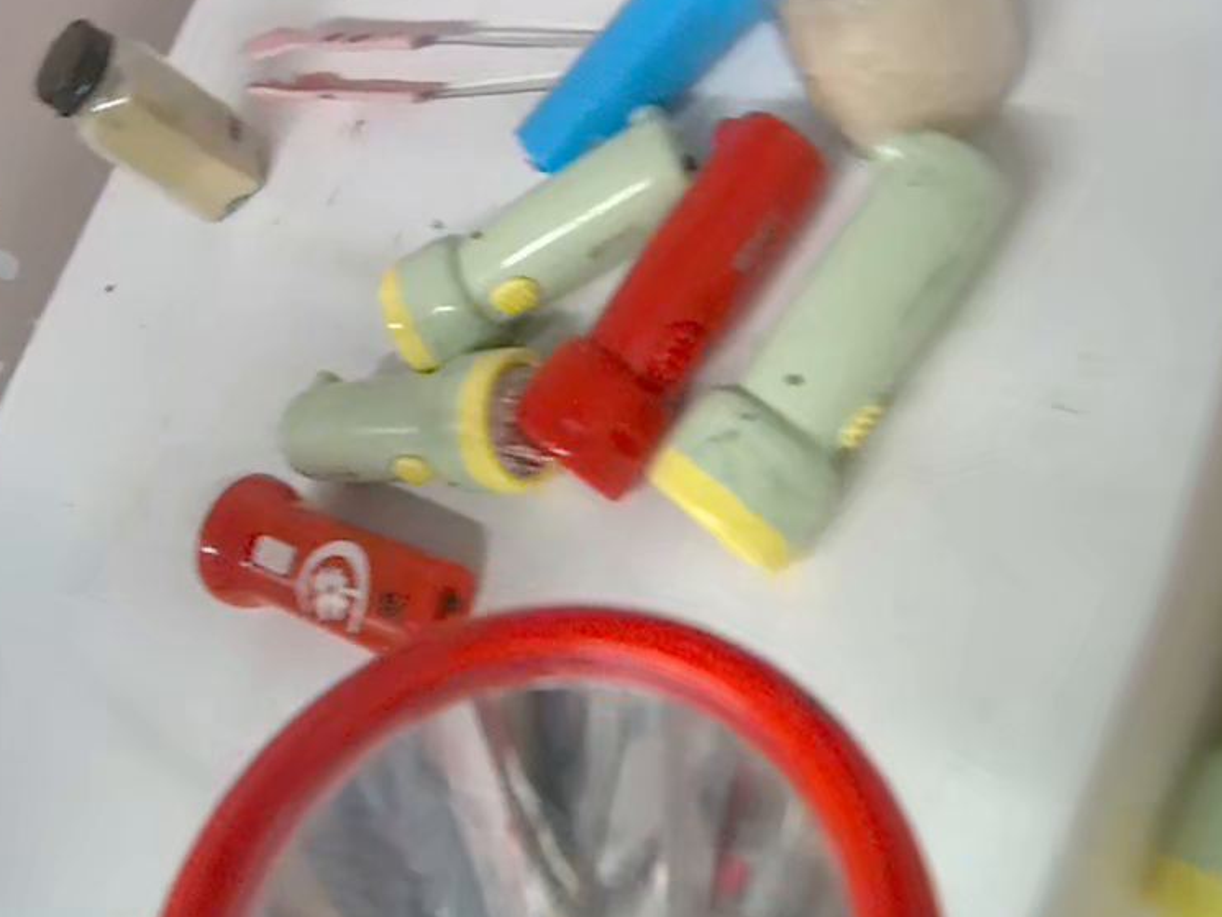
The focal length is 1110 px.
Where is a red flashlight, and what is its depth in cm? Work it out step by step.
Position in the image: (606, 392)
Edges: (563, 463), (781, 120)
Size in the image = sqrt((781 - 563)**2 + (463 - 120)**2) = 406 px
True size ~ 11.9 cm
Depth = focal length * true size / size in the image = 1110 * 11.9 / 406 = 32.5 cm
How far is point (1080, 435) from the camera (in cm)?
28.4
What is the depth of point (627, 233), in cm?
37.8
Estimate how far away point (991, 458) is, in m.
0.296
